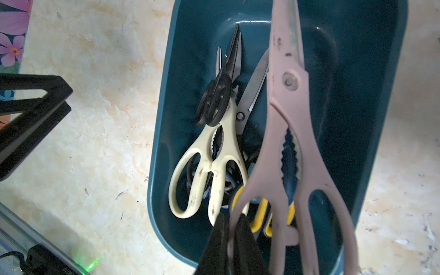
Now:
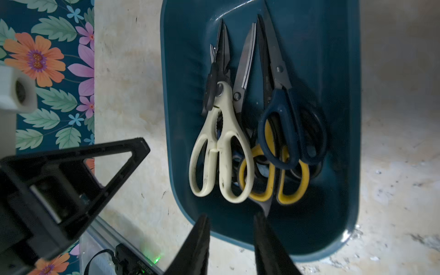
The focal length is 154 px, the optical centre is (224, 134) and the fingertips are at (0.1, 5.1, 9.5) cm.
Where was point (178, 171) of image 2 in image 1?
[158, 181]
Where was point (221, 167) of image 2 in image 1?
[213, 192]
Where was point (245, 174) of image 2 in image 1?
[237, 204]
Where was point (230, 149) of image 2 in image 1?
[225, 173]
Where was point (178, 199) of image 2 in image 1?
[152, 213]
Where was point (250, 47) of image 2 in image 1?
[264, 70]
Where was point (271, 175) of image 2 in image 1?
[262, 208]
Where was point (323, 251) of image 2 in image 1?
out of view
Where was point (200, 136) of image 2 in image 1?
[191, 149]
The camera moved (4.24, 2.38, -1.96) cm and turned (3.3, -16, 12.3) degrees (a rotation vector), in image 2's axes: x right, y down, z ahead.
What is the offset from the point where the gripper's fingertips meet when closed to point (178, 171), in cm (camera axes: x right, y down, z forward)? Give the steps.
Match in image 1: (158, 181)
Lens distortion: small
With the camera's turn undone = (158, 181) rotated by (-3.3, 16, -12.3) degrees = (215, 195)
Shift in x = 215 - 178 = 37 px
Pixels from centre = 215 - 224 = -9 px
Depth = (focal length * move right - pixels from centre * move ahead) / shift = (154 * 4.24 - (-9) * (-1.96)) / 37 = (652.96 - 17.64) / 37 = 635.32 / 37 = 17.2 cm
Right of the camera: about -5.1 cm
Down from the camera: about 3.8 cm
From the fingertips = (right, down, depth) - fingertips = (-5.1, 3.8, 17.2) - (0.1, 5.1, 9.5) = (-5.2, -1.3, 7.7) cm
Would the fingertips close on that exact spot? no
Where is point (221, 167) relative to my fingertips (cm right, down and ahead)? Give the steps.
Match in image 1: (213, 192)
Lens distortion: small
With the camera's turn undone = (213, 192) rotated by (-3.3, 16, -12.3) degrees = (271, 201)
Shift in x = 271 - 221 = 50 px
Pixels from centre = 271 - 224 = 47 px
Depth = (focal length * move right - pixels from centre * move ahead) / shift = (154 * 4.24 - 47 * (-1.96)) / 50 = (652.96 - (-92.12)) / 50 = 745.08 / 50 = 14.9 cm
Right of the camera: about -0.3 cm
Down from the camera: about 3.0 cm
From the fingertips = (right, down, depth) - fingertips = (-0.3, 3.0, 14.9) - (0.1, 5.1, 9.5) = (-0.4, -2.1, 5.4) cm
Would the fingertips close on that exact spot? no
